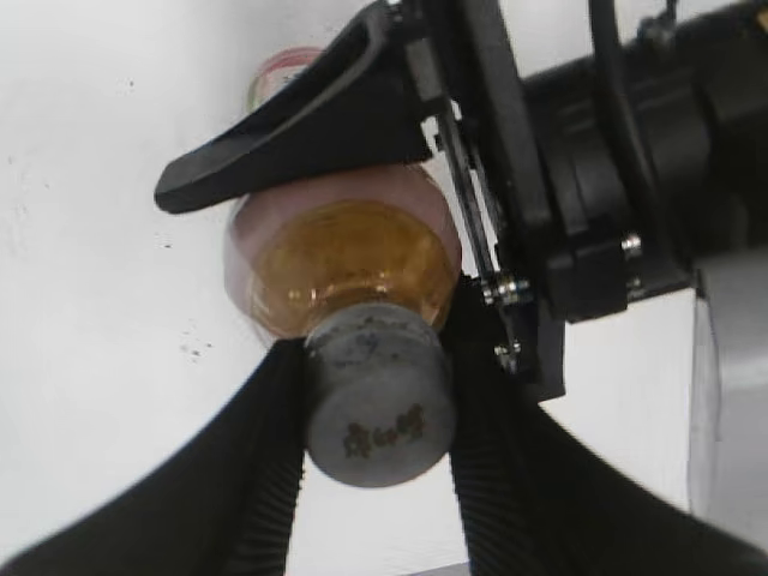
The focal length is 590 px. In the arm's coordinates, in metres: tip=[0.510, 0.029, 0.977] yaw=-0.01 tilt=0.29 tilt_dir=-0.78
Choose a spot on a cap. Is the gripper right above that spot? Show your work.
Cap: pixel (382, 414)
Where the gripper would land: (381, 388)
Error right in the picture ≈ -0.003 m
Error up in the picture ≈ 0.011 m (measured in the arm's xy plane; from this camera angle, the point appears below the landing spot)
Picture right, in the arm's axes = (cos(yaw), sin(yaw)) = (cos(-0.01), sin(-0.01)) = (1.000, -0.010)
Picture up, in the arm's axes = (-sin(yaw), cos(yaw)) = (0.010, 1.000)
Move = error right * picture right + error up * picture up = -0.003 * (1.000, -0.010) + 0.011 * (0.010, 1.000) = (-0.003, 0.011) m
Goal = tip + move = (0.510, 0.029) + (-0.003, 0.011) = (0.507, 0.040) m
Distance to move = sqrt((-0.003)^2 + 0.011^2) = 0.011 m
Lined up (within 0.02 m)? 0.011 < 0.02, so yes
